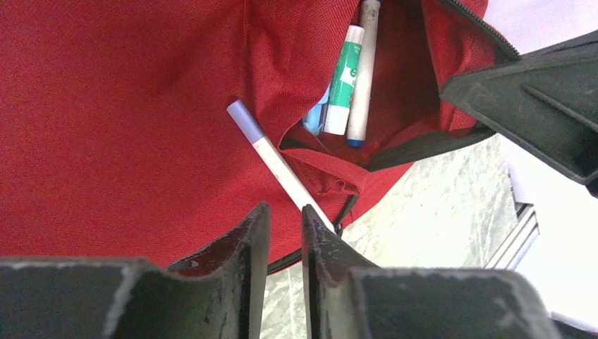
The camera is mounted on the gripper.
- Relative to where the hand is now, is the zipper near (511, 54) left or right? Reply in plain English.
- It's right for the zipper near (511, 54).
- Looking at this frame, how far are the fingertips from the blue cap near (354, 143)? Reply in plain English.
- 116 millimetres in a straight line.
- How far do I shift left or right to line up with the bag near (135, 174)? Reply in plain English.
- About 88 millimetres left, I think.
- The bag: still ahead of the fingertips after they advance 40 millimetres in the direction they face? (yes/no)
- no
- Is the green glue stick less than 70 millimetres from where the fingers end? (yes/no)
- no
